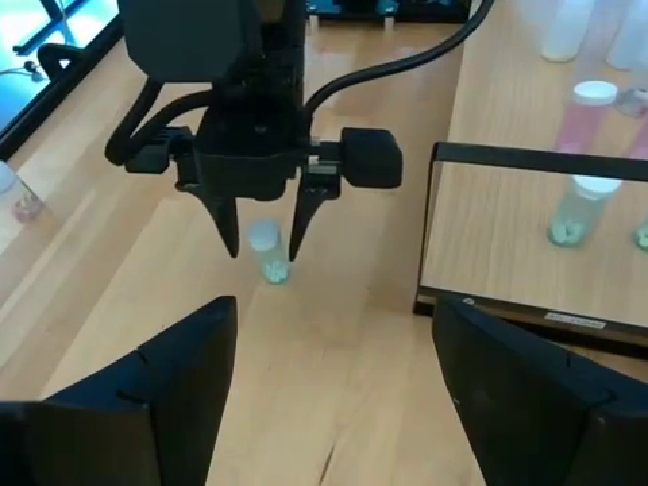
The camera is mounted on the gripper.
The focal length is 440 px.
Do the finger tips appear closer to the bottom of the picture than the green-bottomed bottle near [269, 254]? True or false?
True.

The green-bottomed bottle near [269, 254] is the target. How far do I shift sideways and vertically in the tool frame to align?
The in-plane displacement from the gripper axis to the green-bottomed bottle near [269, 254] amounts to 3.0 cm left and 6.7 cm down.

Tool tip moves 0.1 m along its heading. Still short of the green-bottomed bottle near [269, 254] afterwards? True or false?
true

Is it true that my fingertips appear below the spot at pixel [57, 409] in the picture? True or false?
False.

